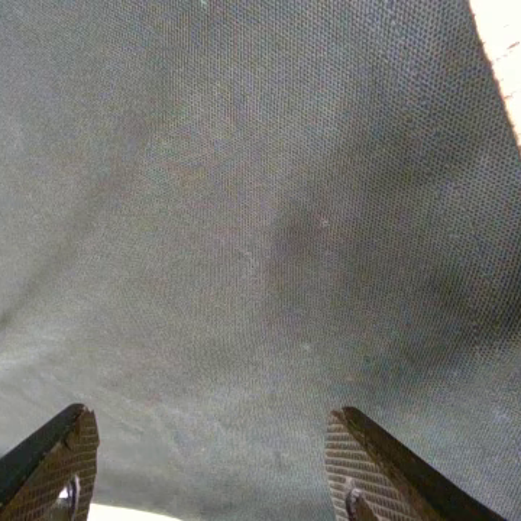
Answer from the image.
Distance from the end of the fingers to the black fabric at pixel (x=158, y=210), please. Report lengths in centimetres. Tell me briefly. The separation between the fingertips and the black fabric at pixel (x=158, y=210) measures 9.0 cm.
